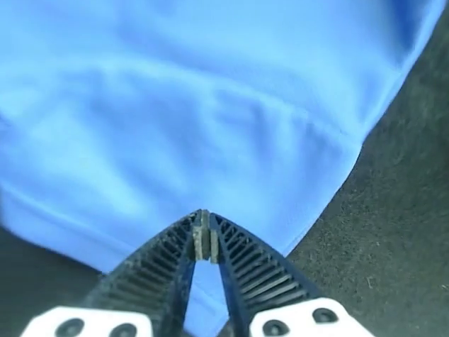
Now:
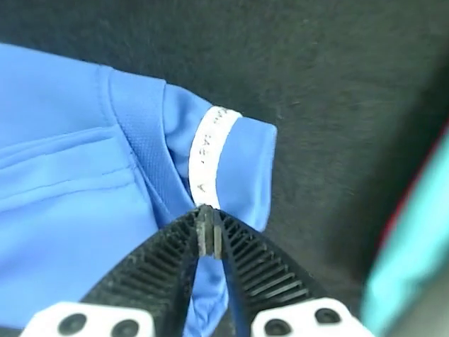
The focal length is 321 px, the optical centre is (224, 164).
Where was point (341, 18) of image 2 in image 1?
out of view
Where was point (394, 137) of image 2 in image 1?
out of view
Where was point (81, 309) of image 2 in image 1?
on the gripper
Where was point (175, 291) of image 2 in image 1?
on the gripper
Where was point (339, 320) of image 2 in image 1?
on the gripper
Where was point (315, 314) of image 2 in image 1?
on the gripper
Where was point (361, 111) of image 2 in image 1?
out of view
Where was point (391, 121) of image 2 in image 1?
out of view
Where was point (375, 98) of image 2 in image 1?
out of view
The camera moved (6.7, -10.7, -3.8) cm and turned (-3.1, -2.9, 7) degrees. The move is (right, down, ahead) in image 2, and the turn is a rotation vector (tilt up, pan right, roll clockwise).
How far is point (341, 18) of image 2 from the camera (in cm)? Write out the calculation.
In image 1: out of view, so can't triangulate
Depth ≈ 14.3 cm
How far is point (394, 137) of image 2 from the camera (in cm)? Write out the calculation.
In image 1: out of view, so can't triangulate
Depth ≈ 15.8 cm
